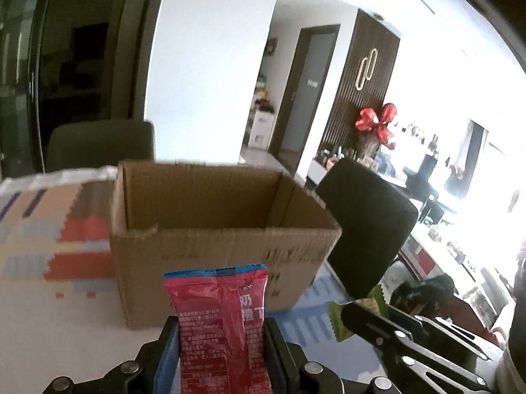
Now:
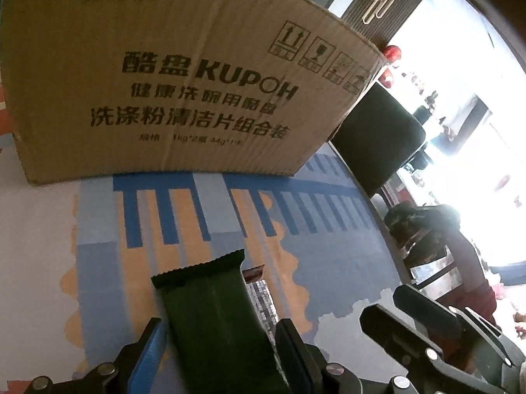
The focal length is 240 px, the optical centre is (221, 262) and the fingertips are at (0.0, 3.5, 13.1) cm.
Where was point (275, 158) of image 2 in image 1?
[277, 304]
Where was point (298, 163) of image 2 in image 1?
[294, 300]
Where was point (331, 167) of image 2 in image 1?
[325, 288]
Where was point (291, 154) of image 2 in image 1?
[287, 298]
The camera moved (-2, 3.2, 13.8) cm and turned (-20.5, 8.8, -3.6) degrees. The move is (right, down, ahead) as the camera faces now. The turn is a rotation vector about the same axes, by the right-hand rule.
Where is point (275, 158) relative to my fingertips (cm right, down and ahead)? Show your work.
Same point in image 1: (277, 304)
Lens distortion: too large to triangulate
Depth by eye ~ 18.3 cm
Right of the camera ~ 4.5 cm
Down from the camera ~ -8.7 cm
From the fingertips = (right, down, depth) - fingertips = (4.5, -8.7, 18.3) - (0.0, 3.5, 13.1) = (4.5, -12.2, 5.2) cm
Would the fingertips close on that exact spot? no
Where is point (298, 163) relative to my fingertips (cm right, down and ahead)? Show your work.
Same point in image 1: (294, 300)
Lens distortion: too large to triangulate
Depth by eye ~ 19.6 cm
Right of the camera ~ 7.0 cm
Down from the camera ~ -9.0 cm
From the fingertips = (right, down, depth) - fingertips = (7.0, -9.0, 19.6) - (0.0, 3.5, 13.1) = (7.0, -12.5, 6.5) cm
Would the fingertips close on that exact spot? no
